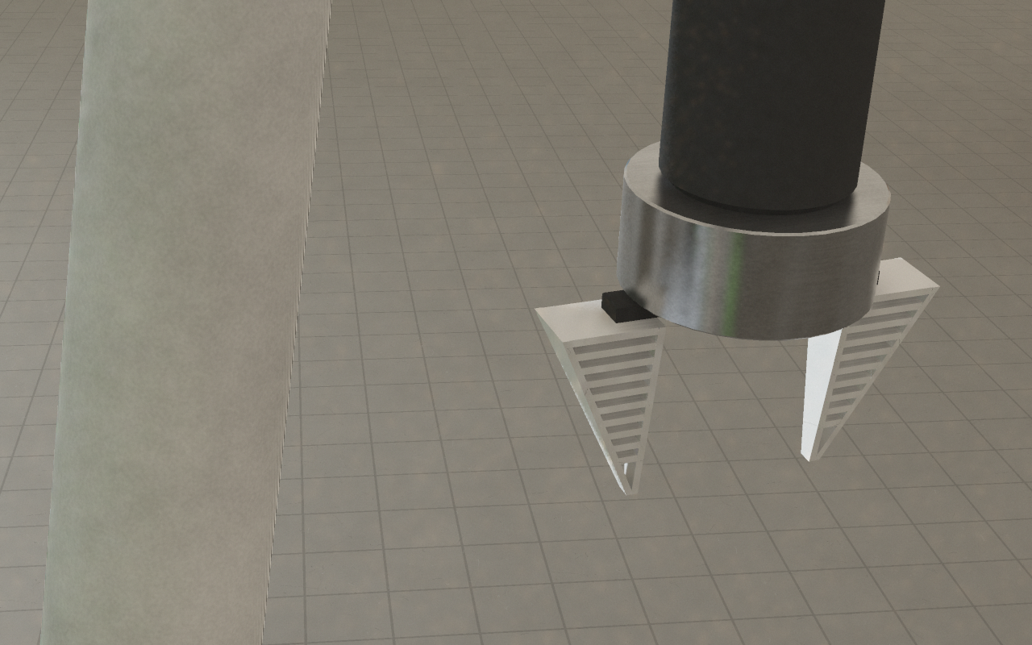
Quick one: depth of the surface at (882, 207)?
About 1.6 feet.
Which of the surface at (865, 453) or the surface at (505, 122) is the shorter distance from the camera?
The surface at (865, 453).
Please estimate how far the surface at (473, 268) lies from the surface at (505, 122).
About 1.6 feet.
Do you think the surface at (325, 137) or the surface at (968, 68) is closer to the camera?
The surface at (325, 137).
